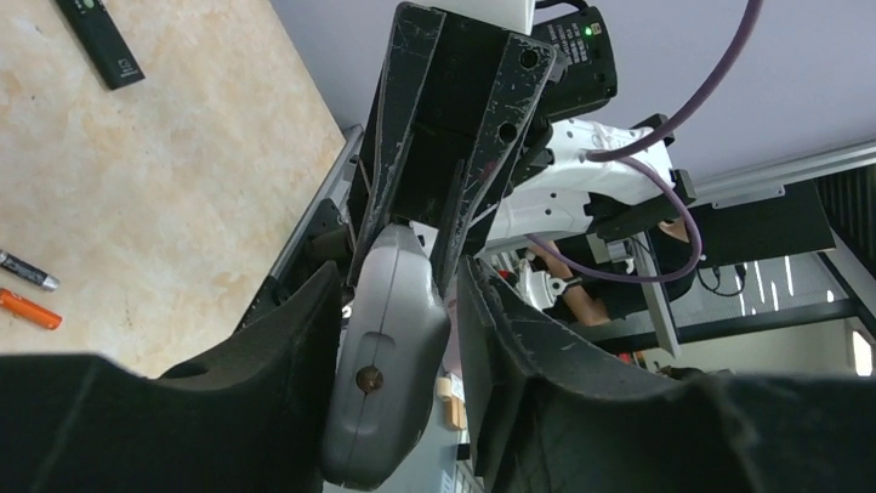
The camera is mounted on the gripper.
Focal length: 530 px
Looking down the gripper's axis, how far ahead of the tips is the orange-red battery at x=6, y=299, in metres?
around 0.082 metres
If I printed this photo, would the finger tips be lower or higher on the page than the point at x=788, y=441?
higher
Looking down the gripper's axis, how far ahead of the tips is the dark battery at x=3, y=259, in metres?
around 0.103 metres
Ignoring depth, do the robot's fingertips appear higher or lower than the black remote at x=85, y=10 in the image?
lower
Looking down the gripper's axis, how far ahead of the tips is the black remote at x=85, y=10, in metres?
around 0.317 metres
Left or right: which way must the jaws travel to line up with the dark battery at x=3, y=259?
left
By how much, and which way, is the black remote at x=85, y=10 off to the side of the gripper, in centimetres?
26.7 centimetres left
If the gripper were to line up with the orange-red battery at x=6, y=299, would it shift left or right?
left
